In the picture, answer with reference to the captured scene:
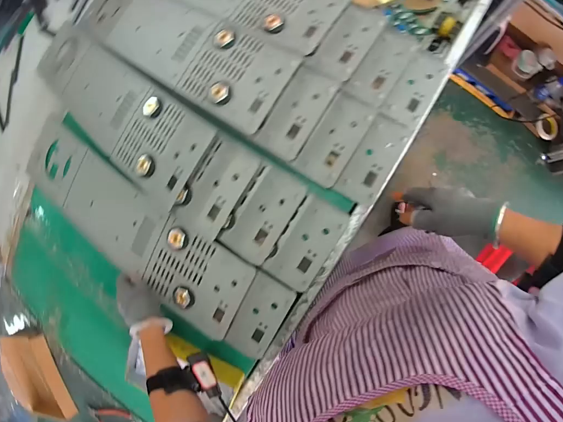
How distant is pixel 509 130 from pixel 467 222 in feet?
3.90

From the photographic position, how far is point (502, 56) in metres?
1.02

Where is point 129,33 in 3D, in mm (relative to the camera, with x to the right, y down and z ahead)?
(-320, -328, 545)

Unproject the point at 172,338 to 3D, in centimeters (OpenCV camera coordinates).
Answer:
(-20.0, 22.4, 54.1)

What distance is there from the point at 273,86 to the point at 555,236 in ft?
1.39

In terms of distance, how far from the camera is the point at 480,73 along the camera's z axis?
1104 millimetres

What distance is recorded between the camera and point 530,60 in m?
0.88

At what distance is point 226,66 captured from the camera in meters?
0.49

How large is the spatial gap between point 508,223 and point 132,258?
56.5 centimetres

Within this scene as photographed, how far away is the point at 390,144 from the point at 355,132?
0.06 metres

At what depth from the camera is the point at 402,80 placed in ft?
1.58

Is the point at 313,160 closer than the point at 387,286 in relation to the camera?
No

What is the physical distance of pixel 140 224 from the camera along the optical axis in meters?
0.54

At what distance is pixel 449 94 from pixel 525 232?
112.4 cm

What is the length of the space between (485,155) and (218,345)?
124.5cm

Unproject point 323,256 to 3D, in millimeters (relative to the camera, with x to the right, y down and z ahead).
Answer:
(61, 70, 502)

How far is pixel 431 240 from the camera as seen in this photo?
0.48 meters

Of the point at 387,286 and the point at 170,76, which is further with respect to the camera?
the point at 170,76

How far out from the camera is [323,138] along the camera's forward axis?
19.76 inches

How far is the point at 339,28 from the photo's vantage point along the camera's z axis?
472mm
